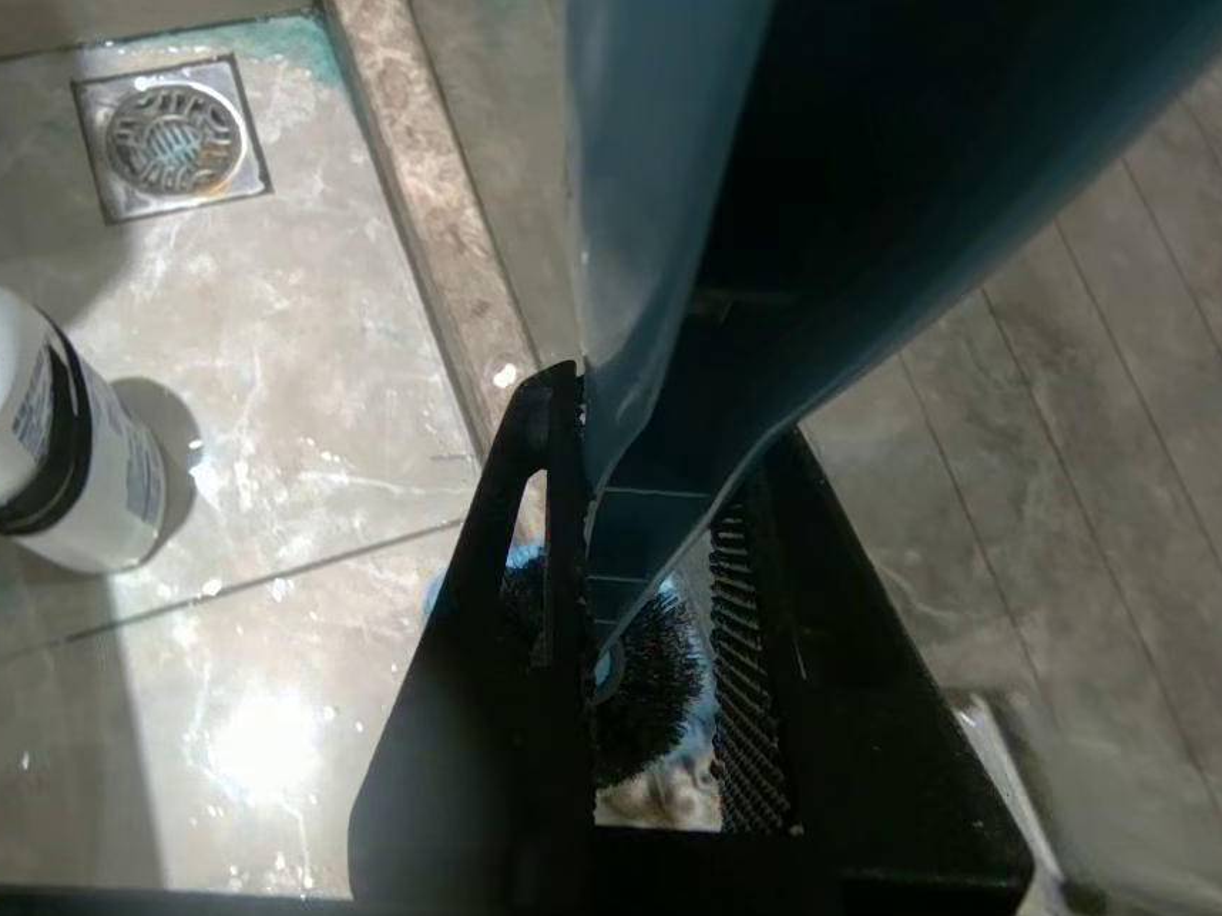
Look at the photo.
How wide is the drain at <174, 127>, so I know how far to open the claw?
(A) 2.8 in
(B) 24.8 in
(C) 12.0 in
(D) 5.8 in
(A) 2.8 in
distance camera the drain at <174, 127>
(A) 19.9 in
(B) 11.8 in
(A) 19.9 in
